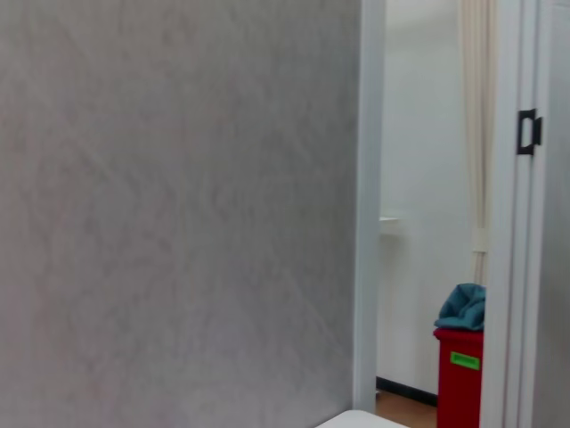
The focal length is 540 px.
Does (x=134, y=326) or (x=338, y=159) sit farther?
(x=338, y=159)

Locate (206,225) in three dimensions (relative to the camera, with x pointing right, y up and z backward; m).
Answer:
(-0.088, -0.011, -0.653)

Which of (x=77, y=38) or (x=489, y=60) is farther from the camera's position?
(x=489, y=60)

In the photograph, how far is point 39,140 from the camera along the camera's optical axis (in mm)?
498

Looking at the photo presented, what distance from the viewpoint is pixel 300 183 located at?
0.787 meters

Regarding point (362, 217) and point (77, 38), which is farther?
point (362, 217)

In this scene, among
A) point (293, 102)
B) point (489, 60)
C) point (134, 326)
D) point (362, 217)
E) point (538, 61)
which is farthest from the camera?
point (489, 60)

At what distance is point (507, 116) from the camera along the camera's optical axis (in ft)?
5.203

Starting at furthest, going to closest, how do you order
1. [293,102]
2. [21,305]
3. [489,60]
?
[489,60]
[293,102]
[21,305]

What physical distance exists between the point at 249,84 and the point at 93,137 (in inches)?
9.13

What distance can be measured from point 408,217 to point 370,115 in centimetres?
234.1

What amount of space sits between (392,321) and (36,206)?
2.969 meters

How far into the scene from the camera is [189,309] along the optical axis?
636mm

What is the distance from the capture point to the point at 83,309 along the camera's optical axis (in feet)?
1.754

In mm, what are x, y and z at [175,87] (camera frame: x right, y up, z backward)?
(-116, 143, -606)

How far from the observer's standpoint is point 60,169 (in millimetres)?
513

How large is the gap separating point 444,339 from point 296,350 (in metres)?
1.495

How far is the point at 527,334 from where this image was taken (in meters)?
1.586

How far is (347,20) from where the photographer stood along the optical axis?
0.839 m

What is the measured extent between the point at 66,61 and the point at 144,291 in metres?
0.243

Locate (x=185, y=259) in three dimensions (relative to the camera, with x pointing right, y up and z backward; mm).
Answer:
(-109, -51, -633)

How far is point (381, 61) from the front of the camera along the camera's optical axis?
0.907 metres

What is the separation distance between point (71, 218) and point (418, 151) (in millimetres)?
2789
